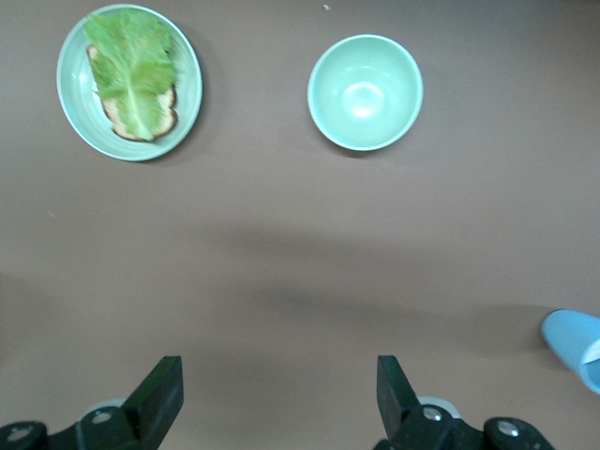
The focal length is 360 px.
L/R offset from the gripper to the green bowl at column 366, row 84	Right 9.1 cm
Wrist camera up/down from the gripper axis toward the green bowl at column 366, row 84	Up
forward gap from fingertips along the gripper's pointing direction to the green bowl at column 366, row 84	32.4 cm
